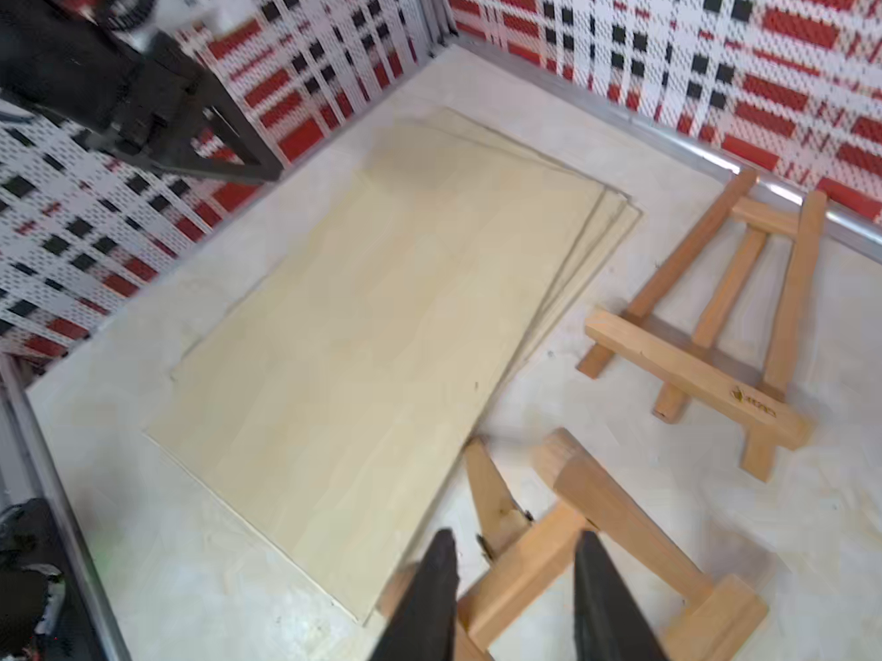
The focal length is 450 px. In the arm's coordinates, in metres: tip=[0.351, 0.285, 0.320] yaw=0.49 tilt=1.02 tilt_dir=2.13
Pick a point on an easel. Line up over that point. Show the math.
Easel: pixel (532, 549)
Spot straight below the gripper: (535, 581)
Offset right in the picture ≈ 0.000 m
Offset up in the picture ≈ 0.010 m
Picture right, in the arm's axes = (cos(yaw), sin(yaw)) = (cos(0.49), sin(0.49)) = (0.882, 0.471)
Picture up, in the arm's axes = (-sin(yaw), cos(yaw)) = (-0.471, 0.882)
Move = offset right × picture right + offset up × picture up = 0.000 × (0.882, 0.471) + 0.010 × (-0.471, 0.882) = (-0.005, 0.009) m
New position = tip + move = (0.351, 0.285) + (-0.005, 0.009) = (0.346, 0.294) m
Length of the move = √((-0.005)² + 0.009²) = 0.010 m
Lined up to begin with (within 0.02 m)? 0.010 < 0.02, so yes
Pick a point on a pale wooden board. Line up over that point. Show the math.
Pale wooden board: pixel (333, 391)
Spot straight below the gripper: (535, 581)
Offset right in the picture ≈ -0.209 m
Offset up in the picture ≈ 0.160 m
Picture right, in the arm's axes = (cos(yaw), sin(yaw)) = (cos(0.49), sin(0.49)) = (0.882, 0.471)
Picture up, in the arm's axes = (-sin(yaw), cos(yaw)) = (-0.471, 0.882)
Move = offset right × picture right + offset up × picture up = -0.209 × (0.882, 0.471) + 0.160 × (-0.471, 0.882) = (-0.260, 0.043) m
New position = tip + move = (0.351, 0.285) + (-0.260, 0.043) = (0.091, 0.328) m
Length of the move = √((-0.260)² + 0.043²) = 0.264 m
Lined up to begin with (within 0.02 m)? 0.264 ≥ 0.02, so no
